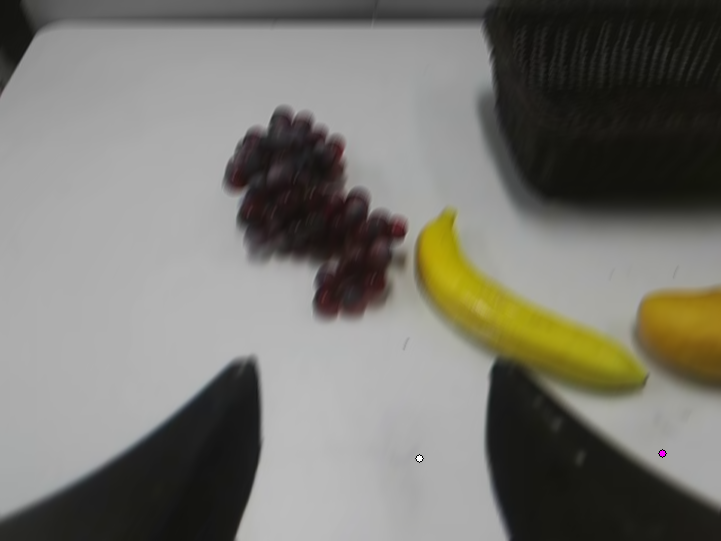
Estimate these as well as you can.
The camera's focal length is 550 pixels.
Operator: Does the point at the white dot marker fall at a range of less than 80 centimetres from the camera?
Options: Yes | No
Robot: Yes
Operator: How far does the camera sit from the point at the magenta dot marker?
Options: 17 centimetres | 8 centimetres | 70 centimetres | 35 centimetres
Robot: 35 centimetres
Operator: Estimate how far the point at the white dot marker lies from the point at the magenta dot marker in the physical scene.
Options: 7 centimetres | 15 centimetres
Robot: 15 centimetres
